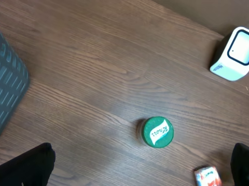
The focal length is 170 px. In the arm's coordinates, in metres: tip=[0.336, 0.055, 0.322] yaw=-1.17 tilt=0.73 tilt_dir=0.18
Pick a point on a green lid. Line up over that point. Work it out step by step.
Green lid: at (156, 132)
Where the gripper would land: (108, 140)
Error right in the picture ≈ 0.095 m
Error up in the picture ≈ 0.019 m
Picture right, in the arm's axes = (cos(yaw), sin(yaw)) = (cos(-1.17), sin(-1.17)) = (0.390, -0.921)
Picture up, in the arm's axes = (-sin(yaw), cos(yaw)) = (0.921, 0.390)
Move = error right × picture right + error up × picture up = 0.095 × (0.390, -0.921) + 0.019 × (0.921, 0.390) = (0.055, -0.080) m
Goal = tip + move = (0.336, 0.055) + (0.055, -0.080) = (0.391, -0.025) m
Distance to move = √(0.055² + (-0.080)²) = 0.097 m
Lined up before moving (within 0.02 m)? 0.097 ≥ 0.02, so no
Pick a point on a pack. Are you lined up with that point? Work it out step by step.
Pack: at (207, 177)
Where the gripper would land: (108, 140)
Error right in the picture ≈ 0.244 m
Error up in the picture ≈ -0.086 m
Picture right, in the arm's axes = (cos(yaw), sin(yaw)) = (cos(-1.17), sin(-1.17)) = (0.390, -0.921)
Picture up, in the arm's axes = (-sin(yaw), cos(yaw)) = (0.921, 0.390)
Move = error right × picture right + error up × picture up = 0.244 × (0.390, -0.921) + (-0.086) × (0.921, 0.390) = (0.016, -0.258) m
Goal = tip + move = (0.336, 0.055) + (0.016, -0.258) = (0.352, -0.203) m
Distance to move = √(0.016² + (-0.258)²) = 0.258 m
Lined up (within 0.02 m)? 0.258 ≥ 0.02, so no
